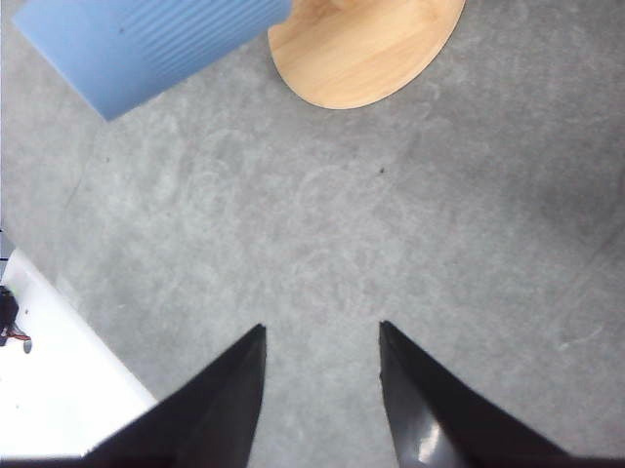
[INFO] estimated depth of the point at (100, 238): 44 cm.
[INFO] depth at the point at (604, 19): 23 cm.
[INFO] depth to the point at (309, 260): 31 cm.
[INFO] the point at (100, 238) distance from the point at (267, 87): 23 cm.
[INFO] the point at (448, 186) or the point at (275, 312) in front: The point at (448, 186).
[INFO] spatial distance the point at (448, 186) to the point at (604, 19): 12 cm.
